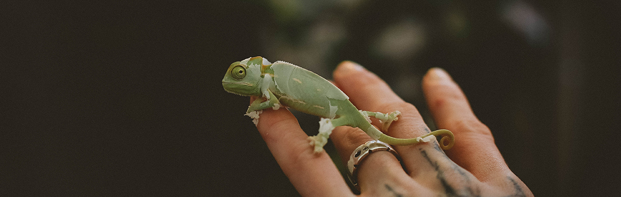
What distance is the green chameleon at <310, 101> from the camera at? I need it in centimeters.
13.8cm, roughly.

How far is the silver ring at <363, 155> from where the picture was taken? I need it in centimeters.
Maybe 15.0cm.

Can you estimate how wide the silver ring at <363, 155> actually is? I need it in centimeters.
2.0cm

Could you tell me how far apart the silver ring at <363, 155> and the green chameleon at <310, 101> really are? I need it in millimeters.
33mm

